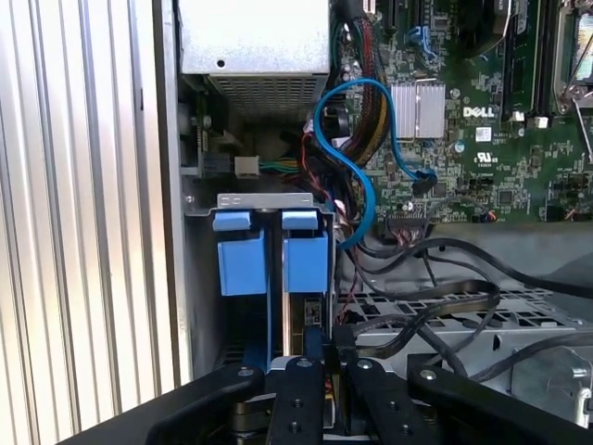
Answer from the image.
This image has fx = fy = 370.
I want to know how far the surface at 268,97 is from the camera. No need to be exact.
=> approx. 197 millimeters
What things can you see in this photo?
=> I can see an opened computer with a green circuit board, a metal box, blue plastic tabs, a bright blue cable, black and coloured wires, a ridged metal surface and a black gripper.
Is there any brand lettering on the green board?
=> Yes, there is.
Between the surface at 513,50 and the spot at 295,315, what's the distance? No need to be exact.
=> approx. 270 millimeters
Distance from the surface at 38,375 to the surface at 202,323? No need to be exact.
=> approx. 244 millimeters
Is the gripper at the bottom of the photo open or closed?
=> Nearly closed
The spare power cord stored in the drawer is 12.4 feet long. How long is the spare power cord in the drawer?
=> The spare power cord is 12.4 feet long.
